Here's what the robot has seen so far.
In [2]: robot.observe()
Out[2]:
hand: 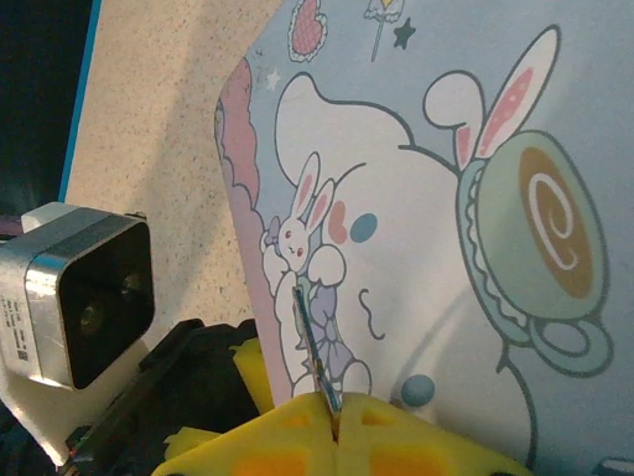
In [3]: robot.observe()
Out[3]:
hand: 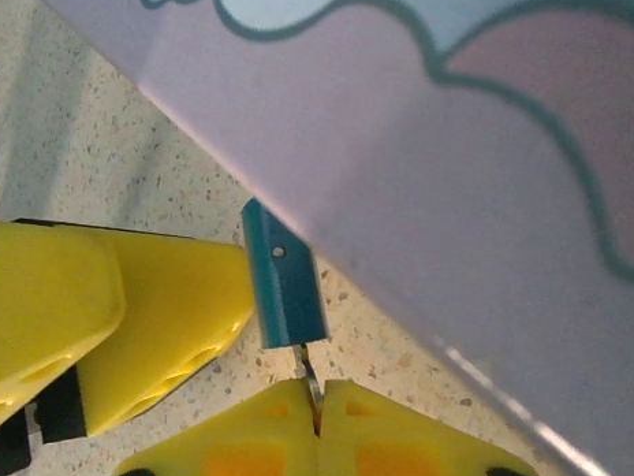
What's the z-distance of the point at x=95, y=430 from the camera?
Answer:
Approximately 13.9 centimetres.
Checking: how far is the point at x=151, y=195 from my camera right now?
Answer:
Approximately 20.7 centimetres.
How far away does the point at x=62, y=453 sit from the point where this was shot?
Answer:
Approximately 25.3 centimetres.
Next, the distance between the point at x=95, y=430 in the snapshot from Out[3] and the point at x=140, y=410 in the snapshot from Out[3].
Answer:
Approximately 1.4 centimetres.
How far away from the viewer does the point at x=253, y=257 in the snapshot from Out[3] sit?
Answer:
Approximately 8.6 centimetres.
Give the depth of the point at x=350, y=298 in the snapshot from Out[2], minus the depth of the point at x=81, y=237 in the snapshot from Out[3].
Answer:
3.1 centimetres.
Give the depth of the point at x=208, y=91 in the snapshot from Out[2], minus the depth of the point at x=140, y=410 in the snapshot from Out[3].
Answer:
17.5 centimetres.
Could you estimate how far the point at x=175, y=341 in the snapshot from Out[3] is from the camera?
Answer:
Approximately 13.1 centimetres.
